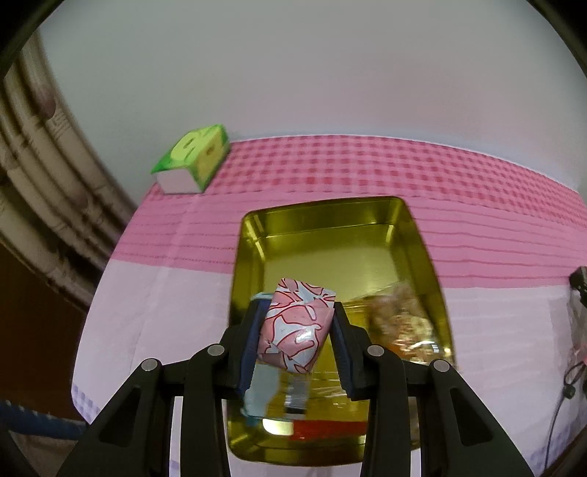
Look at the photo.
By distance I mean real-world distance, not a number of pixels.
how far is it pixel (x=312, y=353) to pixel (x=194, y=343)
0.173 m
Find the pink wrapped snack and give the pixel.
(x=295, y=330)
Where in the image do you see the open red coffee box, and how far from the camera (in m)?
I don't see any open red coffee box in this image.
